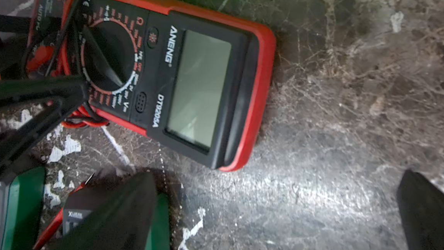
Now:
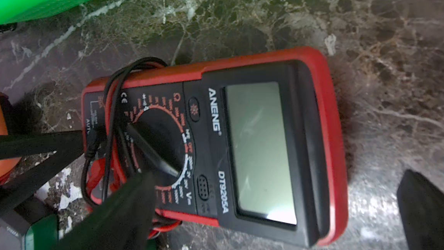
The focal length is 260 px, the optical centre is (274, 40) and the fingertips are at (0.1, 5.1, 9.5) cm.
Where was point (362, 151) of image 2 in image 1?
[412, 128]
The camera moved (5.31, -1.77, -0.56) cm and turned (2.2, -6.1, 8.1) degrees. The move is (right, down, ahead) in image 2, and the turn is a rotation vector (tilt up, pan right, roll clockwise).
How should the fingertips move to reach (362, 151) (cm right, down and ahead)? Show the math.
Same point in image 1: (412, 128)
Lens distortion: small
Without the rotation = (412, 128) rotated by (-2.2, 6.1, -8.1) degrees = (465, 122)
Shift in x = 465 - 362 = 103 px
Pixels from centre = 465 - 274 = 191 px
Depth = (focal length * move right - pixels from centre * move ahead) / shift = (260 * 5.31 - 191 * (-0.56)) / 103 = (1380.6 - (-106.96)) / 103 = 1487.56 / 103 = 14.4 cm
Right of the camera: about 4.9 cm
Down from the camera: about 5.8 cm
Offset = (right, down, depth) - fingertips = (4.9, 5.8, 14.4) - (0.1, 5.1, 9.5) = (4.8, 0.7, 4.9) cm
Would the fingertips close on that exact spot? no
